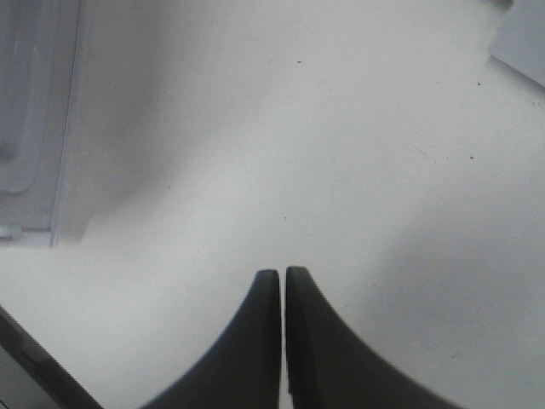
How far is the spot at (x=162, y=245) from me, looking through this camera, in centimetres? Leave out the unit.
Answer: 26.1
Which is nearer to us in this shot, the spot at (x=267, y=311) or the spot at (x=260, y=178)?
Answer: spot at (x=267, y=311)
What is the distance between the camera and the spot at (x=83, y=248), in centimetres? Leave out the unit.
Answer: 26.3
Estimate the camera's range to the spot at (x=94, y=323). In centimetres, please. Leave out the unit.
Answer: 25.9
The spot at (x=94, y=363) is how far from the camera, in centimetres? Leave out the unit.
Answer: 25.6
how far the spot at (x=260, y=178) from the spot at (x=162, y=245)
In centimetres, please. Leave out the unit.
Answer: 7.3
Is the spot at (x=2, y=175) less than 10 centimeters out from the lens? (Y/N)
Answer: N
